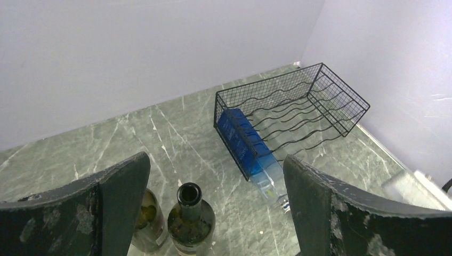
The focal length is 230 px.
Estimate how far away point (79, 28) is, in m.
0.48
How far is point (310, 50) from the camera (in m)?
0.90
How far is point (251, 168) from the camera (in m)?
0.57
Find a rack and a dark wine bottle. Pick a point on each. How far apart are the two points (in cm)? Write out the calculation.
Rack: pixel (303, 109), depth ≈ 78.7 cm
Dark wine bottle: pixel (192, 214), depth ≈ 29.0 cm
Gap in the image plane ≈ 35.6 cm
Depth gap = 78.7 - 29.0 = 49.7 cm
Straight-line distance = √(gap in the image plane² + depth gap²) = √(35.6² + 49.7²) = 61.1 cm
